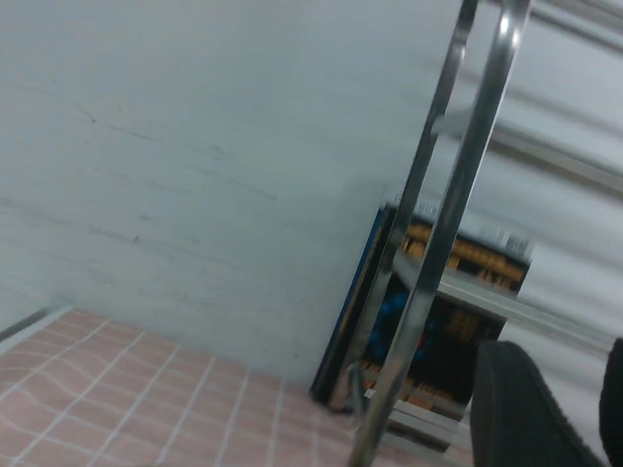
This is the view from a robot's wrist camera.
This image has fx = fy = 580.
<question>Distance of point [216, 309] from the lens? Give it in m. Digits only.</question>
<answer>0.813</answer>
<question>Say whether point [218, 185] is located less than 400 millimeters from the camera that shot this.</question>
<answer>No</answer>
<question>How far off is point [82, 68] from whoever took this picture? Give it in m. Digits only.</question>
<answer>0.783</answer>
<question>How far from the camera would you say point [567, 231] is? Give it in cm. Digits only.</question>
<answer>76.1</answer>
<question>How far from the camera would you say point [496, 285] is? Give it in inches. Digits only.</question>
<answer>27.7</answer>
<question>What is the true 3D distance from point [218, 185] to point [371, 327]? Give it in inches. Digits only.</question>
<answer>11.0</answer>
